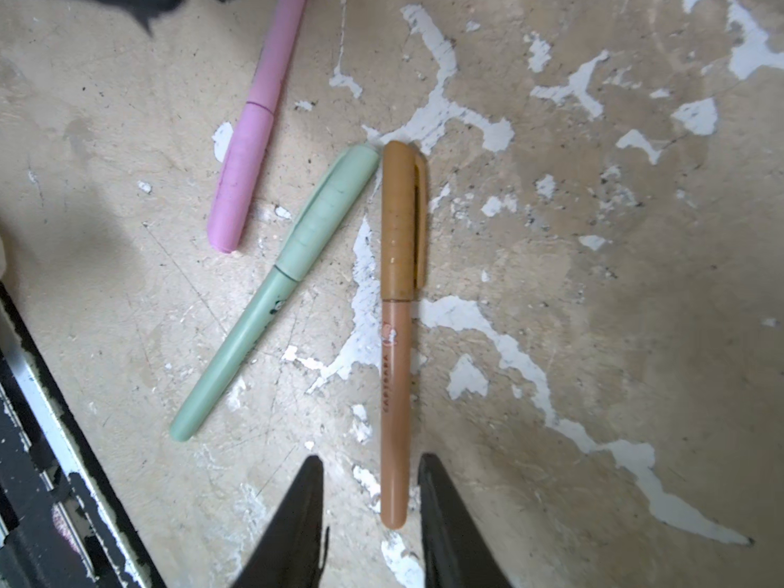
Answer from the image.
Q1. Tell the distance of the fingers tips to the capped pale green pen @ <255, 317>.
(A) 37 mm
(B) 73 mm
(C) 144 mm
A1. B

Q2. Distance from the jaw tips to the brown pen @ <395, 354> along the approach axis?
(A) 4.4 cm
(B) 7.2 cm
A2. A

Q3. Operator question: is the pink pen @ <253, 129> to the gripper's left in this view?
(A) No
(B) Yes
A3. B

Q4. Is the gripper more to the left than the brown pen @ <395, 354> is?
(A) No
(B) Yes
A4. B

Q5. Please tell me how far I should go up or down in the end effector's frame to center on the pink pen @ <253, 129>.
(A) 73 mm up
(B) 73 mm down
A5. A

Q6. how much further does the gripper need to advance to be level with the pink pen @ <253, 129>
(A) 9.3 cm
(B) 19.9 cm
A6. A

